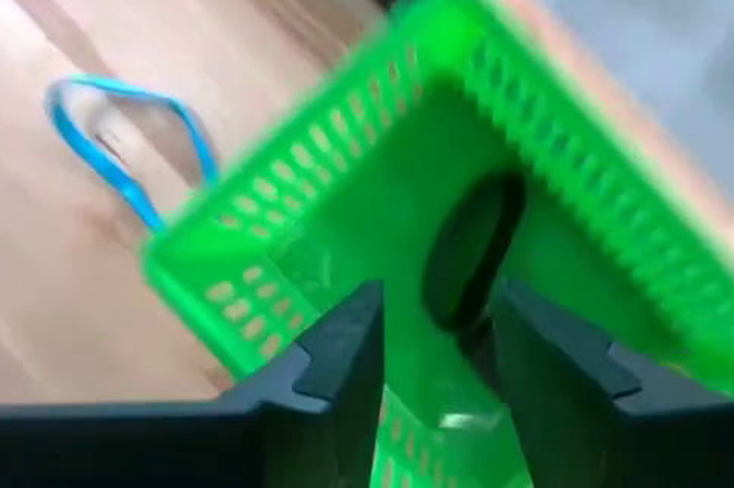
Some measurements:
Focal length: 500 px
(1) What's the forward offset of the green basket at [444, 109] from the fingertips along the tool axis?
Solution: 83 millimetres or so.
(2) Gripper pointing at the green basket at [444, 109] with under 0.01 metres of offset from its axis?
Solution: no
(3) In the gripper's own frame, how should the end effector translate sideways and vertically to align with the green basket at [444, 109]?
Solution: Shift 6 millimetres to the right and 28 millimetres up.
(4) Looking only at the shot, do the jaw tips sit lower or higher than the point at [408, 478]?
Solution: The jaw tips are higher in the shot.
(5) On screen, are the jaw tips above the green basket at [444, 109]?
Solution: No.
